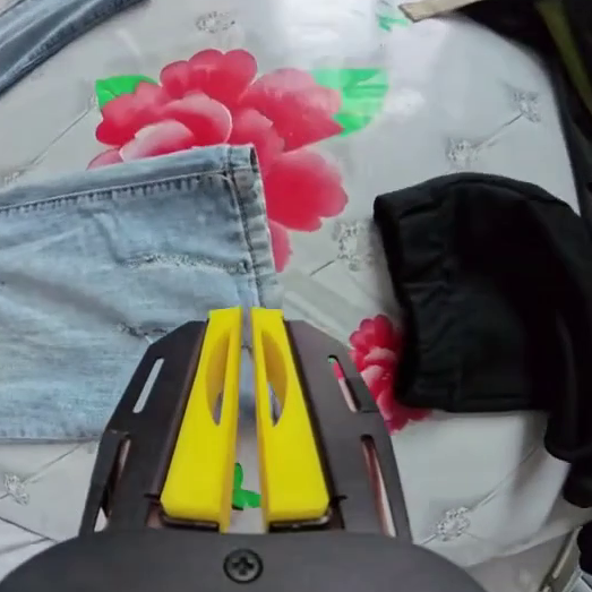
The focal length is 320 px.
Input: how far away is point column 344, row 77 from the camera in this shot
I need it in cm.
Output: about 21.1 cm
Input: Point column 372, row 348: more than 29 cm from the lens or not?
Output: no
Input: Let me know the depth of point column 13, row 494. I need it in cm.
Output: about 17.4 cm
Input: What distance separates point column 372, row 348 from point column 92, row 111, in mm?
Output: about 278 mm
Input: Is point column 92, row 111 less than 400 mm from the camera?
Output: yes
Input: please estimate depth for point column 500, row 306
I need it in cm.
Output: about 19.5 cm
